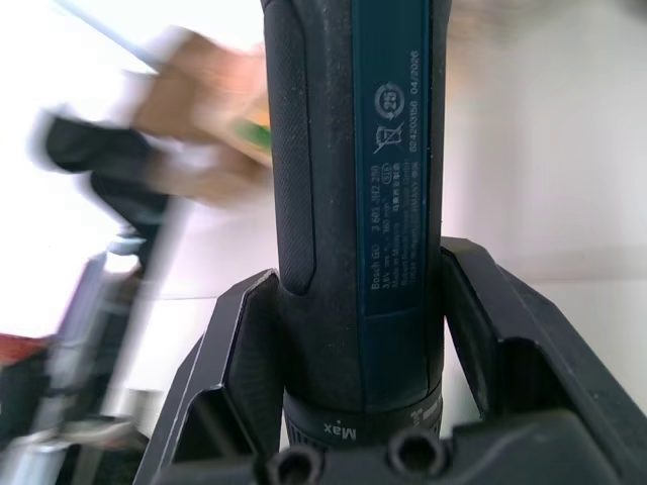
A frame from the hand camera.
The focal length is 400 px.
Guess how far the spot at pixel column 492, row 285 is from the lens.
Answer:
About 0.067 m.
Estimate the camera's range to the spot at pixel column 300, row 35.
Answer:
About 0.062 m.
Which is nearest the camera out of the spot at pixel column 527, row 408 and the spot at pixel column 282, row 327?
Answer:
The spot at pixel column 527, row 408.
What's the camera's distance to the spot at pixel column 299, row 55?
Answer:
About 0.063 m.
Tell me the distance from the viewpoint to the spot at pixel column 414, row 415.
Answer:
About 0.080 m.
What's the distance from my viewpoint to the spot at pixel column 332, row 443?
Answer:
About 0.081 m.
